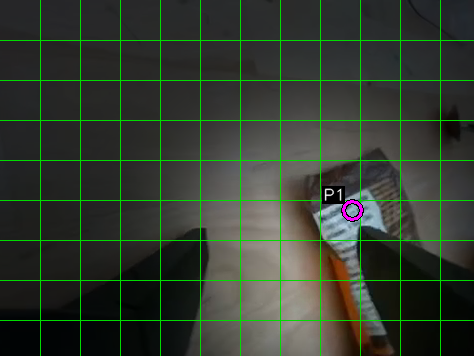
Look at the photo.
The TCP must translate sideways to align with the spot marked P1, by 0.034 m to the right.
